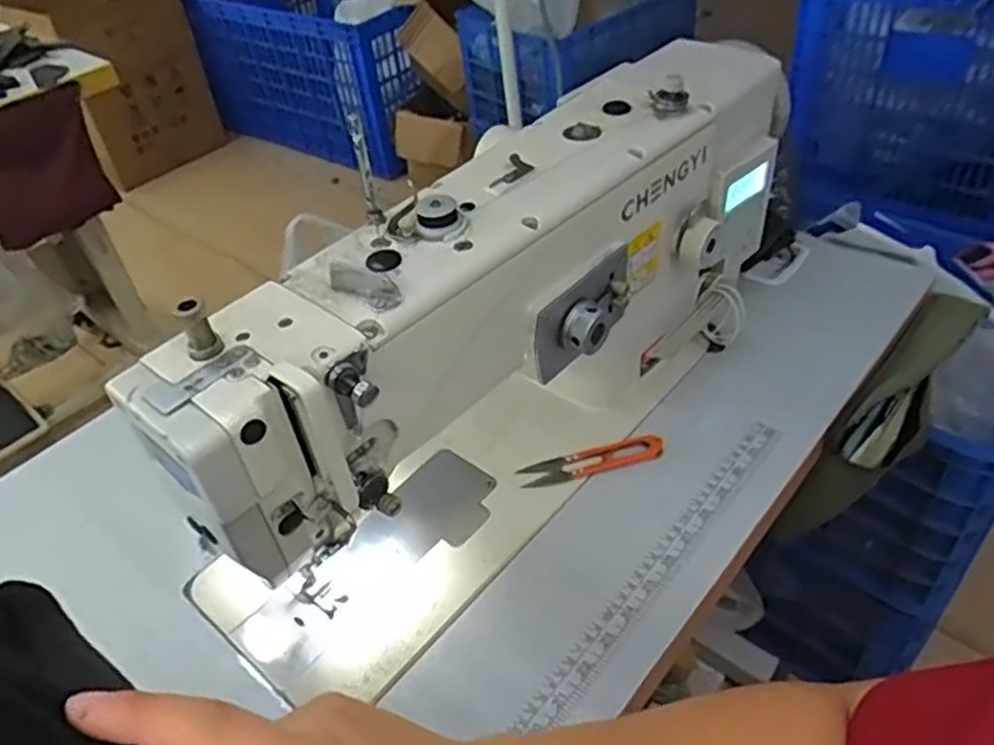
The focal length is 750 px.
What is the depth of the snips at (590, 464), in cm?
61.4
